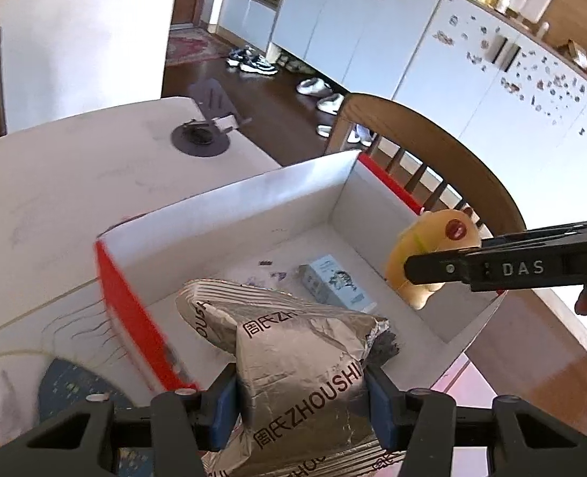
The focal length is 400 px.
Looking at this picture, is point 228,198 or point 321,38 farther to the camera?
point 321,38

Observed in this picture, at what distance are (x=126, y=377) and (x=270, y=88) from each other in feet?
7.701

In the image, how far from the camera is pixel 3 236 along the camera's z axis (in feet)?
1.135

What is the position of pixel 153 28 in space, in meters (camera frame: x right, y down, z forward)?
(-0.453, -0.690, 1.125)

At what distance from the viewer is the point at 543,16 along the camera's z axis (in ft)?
4.877

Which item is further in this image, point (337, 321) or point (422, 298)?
point (422, 298)

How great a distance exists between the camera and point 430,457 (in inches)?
2.56

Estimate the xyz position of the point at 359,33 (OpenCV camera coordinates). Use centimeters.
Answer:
(35.4, -113.9, 200.2)

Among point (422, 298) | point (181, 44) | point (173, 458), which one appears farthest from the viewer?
point (181, 44)

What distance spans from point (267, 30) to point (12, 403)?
8.904ft

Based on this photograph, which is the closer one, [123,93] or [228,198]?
[228,198]

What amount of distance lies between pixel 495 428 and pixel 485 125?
1.926m

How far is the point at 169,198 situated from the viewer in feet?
1.472

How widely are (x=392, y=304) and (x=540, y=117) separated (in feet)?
5.143

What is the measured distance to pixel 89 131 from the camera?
0.493 meters

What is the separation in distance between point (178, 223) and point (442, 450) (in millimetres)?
269

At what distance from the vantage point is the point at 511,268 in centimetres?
16.7

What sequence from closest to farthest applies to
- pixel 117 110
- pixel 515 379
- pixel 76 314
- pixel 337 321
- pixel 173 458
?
1. pixel 173 458
2. pixel 337 321
3. pixel 76 314
4. pixel 117 110
5. pixel 515 379

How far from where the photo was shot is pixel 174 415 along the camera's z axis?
8.5cm

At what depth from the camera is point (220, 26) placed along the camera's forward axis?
278.5 centimetres

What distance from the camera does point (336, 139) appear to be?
828 mm

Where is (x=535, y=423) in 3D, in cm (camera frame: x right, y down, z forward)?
(5.6, 4.2, 7.4)

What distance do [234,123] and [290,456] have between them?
451 mm
